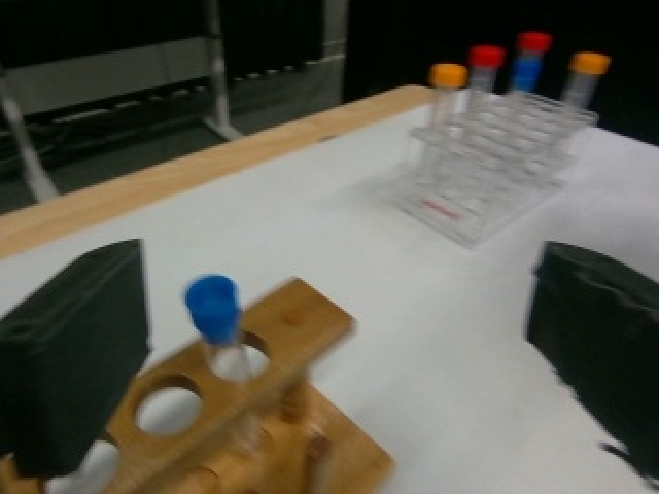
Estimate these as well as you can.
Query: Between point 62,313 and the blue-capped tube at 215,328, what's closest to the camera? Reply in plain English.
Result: The nearer to the camera, of point 62,313 and the blue-capped tube at 215,328, is point 62,313.
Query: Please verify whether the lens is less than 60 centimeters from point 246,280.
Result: yep
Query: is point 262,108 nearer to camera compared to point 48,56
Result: nope
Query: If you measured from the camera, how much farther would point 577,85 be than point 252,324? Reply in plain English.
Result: Relative to point 252,324, point 577,85 is further back by 20.8 centimeters.
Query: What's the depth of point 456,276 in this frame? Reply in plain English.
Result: Point 456,276 is at a depth of 33.5 centimeters.
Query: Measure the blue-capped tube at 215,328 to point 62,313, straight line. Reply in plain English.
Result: The straight-line distance between the blue-capped tube at 215,328 and point 62,313 is 7.4 centimeters.
